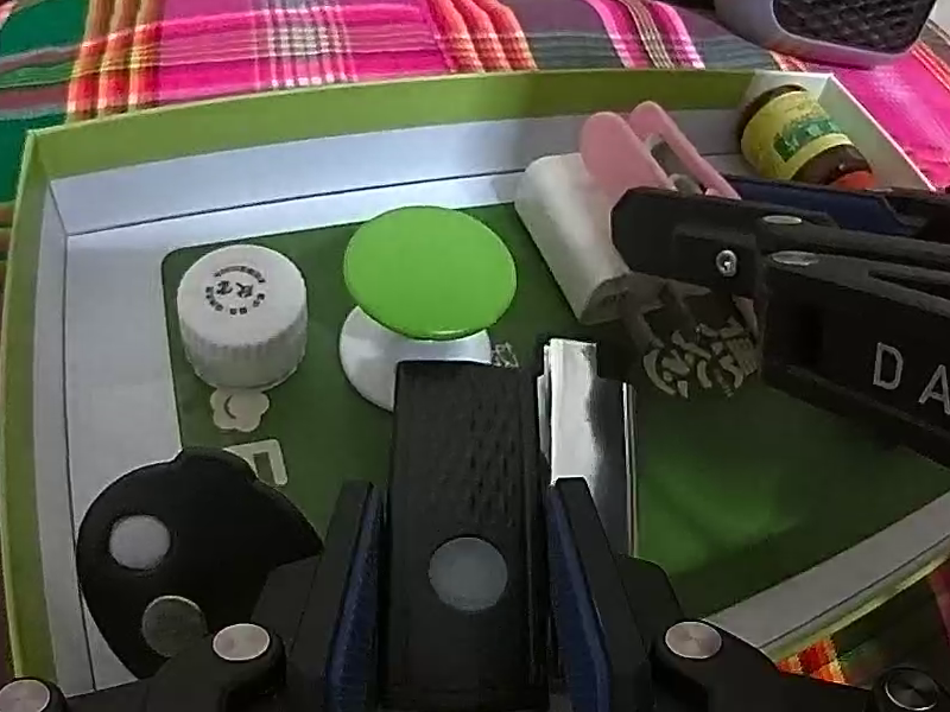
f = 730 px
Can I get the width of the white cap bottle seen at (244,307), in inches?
1.0 in.
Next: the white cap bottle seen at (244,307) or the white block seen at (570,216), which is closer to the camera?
The white cap bottle.
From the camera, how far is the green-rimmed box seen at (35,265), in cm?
13.5 cm.
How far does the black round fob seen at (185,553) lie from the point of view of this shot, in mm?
104 mm.
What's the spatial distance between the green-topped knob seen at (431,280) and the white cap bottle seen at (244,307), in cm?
3.8 cm.
